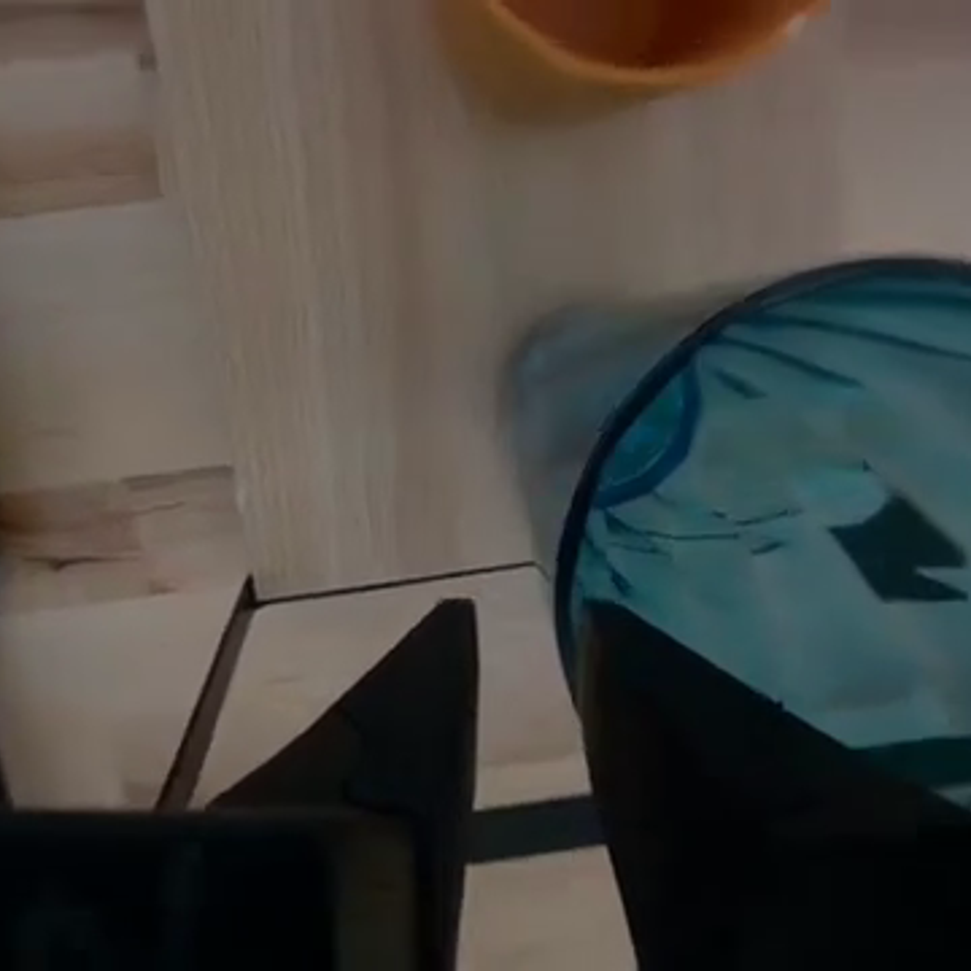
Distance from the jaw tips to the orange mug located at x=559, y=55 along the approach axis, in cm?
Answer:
8.0cm
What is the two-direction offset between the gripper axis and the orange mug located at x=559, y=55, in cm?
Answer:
Right: 1.0cm, up: 7.7cm
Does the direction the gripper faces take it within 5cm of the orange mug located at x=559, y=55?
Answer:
No
